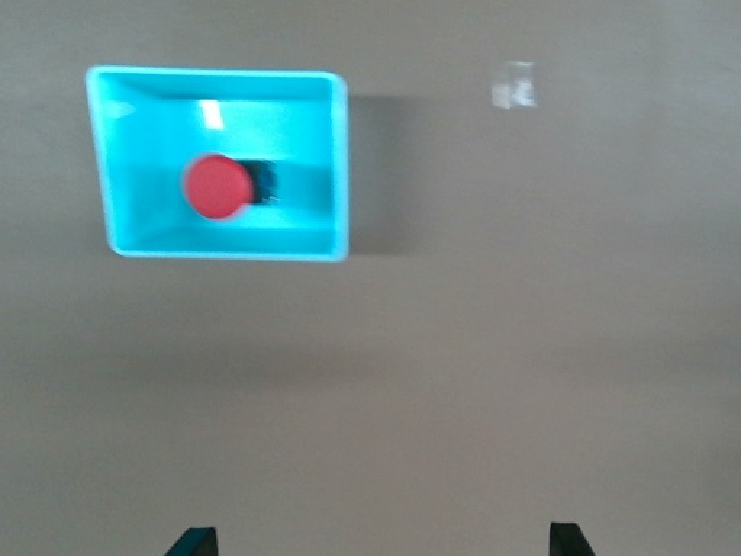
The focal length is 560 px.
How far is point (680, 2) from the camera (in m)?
0.374
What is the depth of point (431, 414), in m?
0.460
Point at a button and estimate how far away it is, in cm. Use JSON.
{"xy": [218, 187], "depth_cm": 33.0}
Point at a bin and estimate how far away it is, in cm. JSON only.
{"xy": [318, 161], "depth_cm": 40.1}
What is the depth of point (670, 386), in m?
0.455
